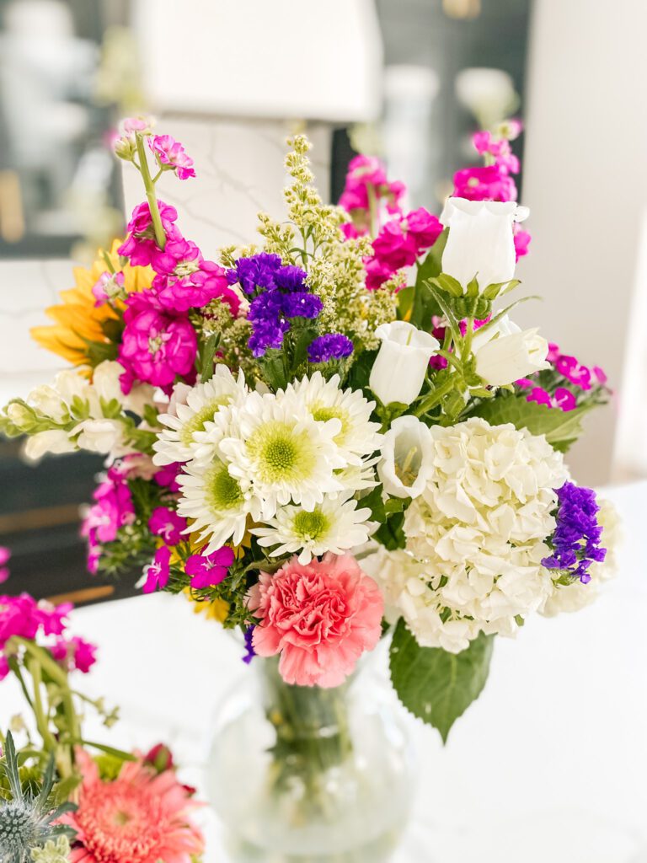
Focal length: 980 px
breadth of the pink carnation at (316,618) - 7 cm
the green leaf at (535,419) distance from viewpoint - 53 cm
